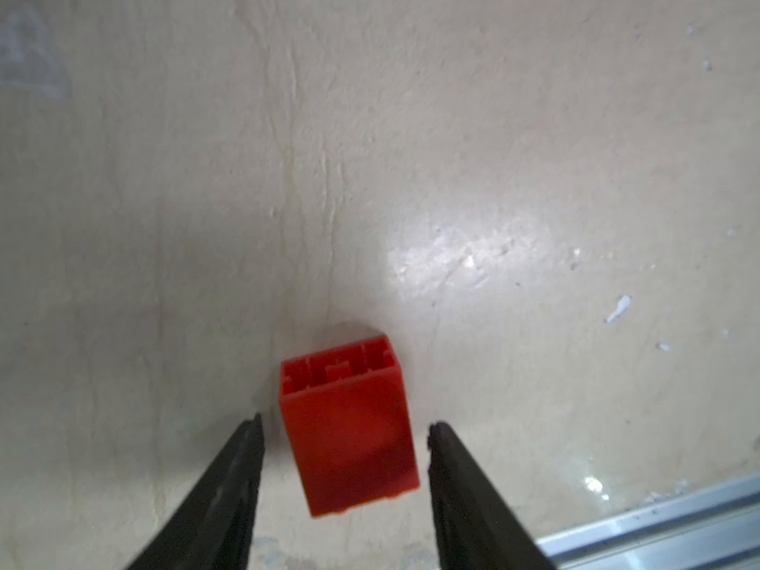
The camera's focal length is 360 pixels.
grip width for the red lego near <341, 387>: 3 cm.
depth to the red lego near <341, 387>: 9 cm.
